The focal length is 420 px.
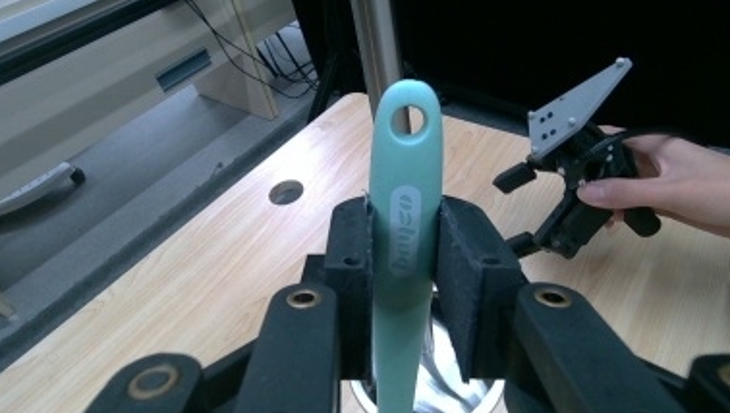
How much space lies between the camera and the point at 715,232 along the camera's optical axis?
344mm

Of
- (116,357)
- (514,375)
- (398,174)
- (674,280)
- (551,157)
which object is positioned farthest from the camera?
(116,357)

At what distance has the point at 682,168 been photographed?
1.051 ft

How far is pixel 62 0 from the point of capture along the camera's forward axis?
114.0cm

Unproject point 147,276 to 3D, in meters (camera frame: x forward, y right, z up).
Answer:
(0.517, -0.271, -0.088)

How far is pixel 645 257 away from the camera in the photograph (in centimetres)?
42.4

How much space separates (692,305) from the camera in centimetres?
38.3

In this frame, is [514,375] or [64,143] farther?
[64,143]

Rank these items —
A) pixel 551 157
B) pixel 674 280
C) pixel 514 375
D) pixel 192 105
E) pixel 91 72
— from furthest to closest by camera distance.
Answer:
pixel 192 105
pixel 91 72
pixel 674 280
pixel 551 157
pixel 514 375

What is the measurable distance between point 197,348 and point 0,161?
3.851ft

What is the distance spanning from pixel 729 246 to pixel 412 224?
1.544 feet

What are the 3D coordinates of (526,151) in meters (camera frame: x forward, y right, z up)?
(0.566, 0.217, 0.074)

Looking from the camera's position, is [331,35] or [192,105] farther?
[192,105]

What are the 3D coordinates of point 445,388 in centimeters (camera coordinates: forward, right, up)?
(36.3, 7.0, -15.9)

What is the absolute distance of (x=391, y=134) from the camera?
9.5cm

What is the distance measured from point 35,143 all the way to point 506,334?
154.6 centimetres

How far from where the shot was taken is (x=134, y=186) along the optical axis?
5.643 feet

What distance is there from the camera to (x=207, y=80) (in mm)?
2044

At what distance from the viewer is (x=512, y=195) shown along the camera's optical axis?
0.51 m

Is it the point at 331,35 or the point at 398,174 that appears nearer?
the point at 398,174

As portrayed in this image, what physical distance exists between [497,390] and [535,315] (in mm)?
333

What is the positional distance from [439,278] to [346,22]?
162.1 centimetres

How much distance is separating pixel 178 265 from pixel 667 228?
0.56 meters
